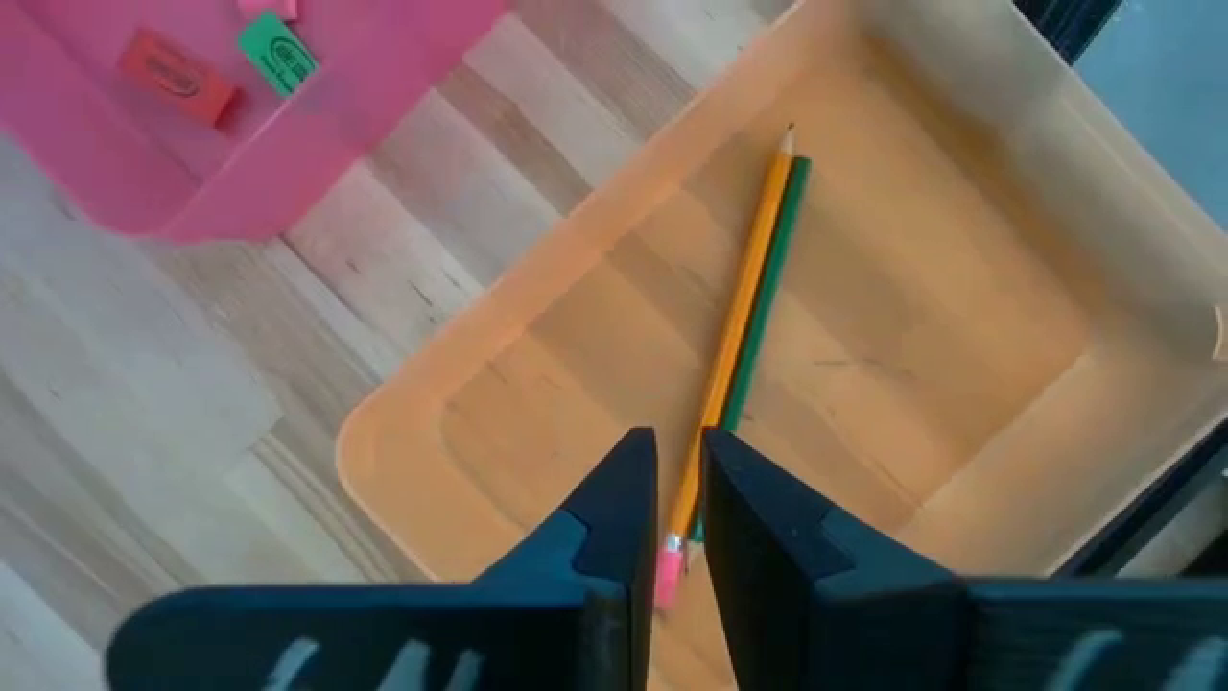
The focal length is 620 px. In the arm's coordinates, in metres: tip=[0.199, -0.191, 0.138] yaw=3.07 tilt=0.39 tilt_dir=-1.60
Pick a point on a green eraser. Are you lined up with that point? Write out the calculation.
Green eraser: pixel (275, 48)
Spot straight below the gripper: (657, 405)
Offset right in the picture ~ -0.154 m
Offset up in the picture ~ 0.143 m
Picture right, in the arm's axes = (cos(yaw), sin(yaw)) = (cos(3.07), sin(3.07)) = (-0.997, 0.072)
Picture up, in the arm's axes = (-sin(yaw), cos(yaw)) = (-0.072, -0.997)
Move = offset right * picture right + offset up * picture up = -0.154 * (-0.997, 0.072) + 0.143 * (-0.072, -0.997) = (0.143, -0.154) m
Goal = tip + move = (0.199, -0.191) + (0.143, -0.154) = (0.342, -0.345) m
Distance to move = sqrt(0.143**2 + (-0.154)**2) = 0.210 m
Lined up (within 0.02 m)? 0.210 >= 0.02, so no
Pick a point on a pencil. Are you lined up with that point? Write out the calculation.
Pencil: pixel (778, 173)
Spot straight below the gripper: (657, 405)
Offset right in the picture ~ 0.048 m
Offset up in the picture ~ 0.095 m
Picture right, in the arm's axes = (cos(yaw), sin(yaw)) = (cos(3.07), sin(3.07)) = (-0.997, 0.072)
Picture up, in the arm's axes = (-sin(yaw), cos(yaw)) = (-0.072, -0.997)
Move = offset right * picture right + offset up * picture up = 0.048 * (-0.997, 0.072) + 0.095 * (-0.072, -0.997) = (-0.055, -0.091) m
Goal = tip + move = (0.199, -0.191) + (-0.055, -0.091) = (0.144, -0.282) m
Distance to move = sqrt((-0.055)**2 + (-0.091)**2) = 0.106 m
Lined up (within 0.02 m)? 0.106 >= 0.02, so no
